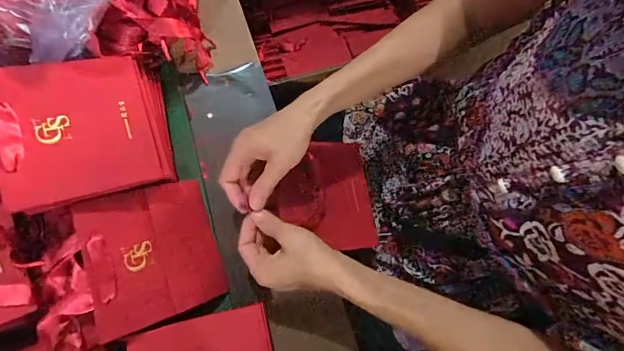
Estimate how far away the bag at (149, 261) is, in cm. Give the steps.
Opposite edges: (127, 191), (162, 322)
Actual size ≈ 14.8 cm
Apparent size = √((162 - 127)² + (322 - 191)²) = 136 px
Focal length ≈ 390 px
Distance = focal length · actual size / apparent size = 390 · 14.8 / 136 = 42.4 cm
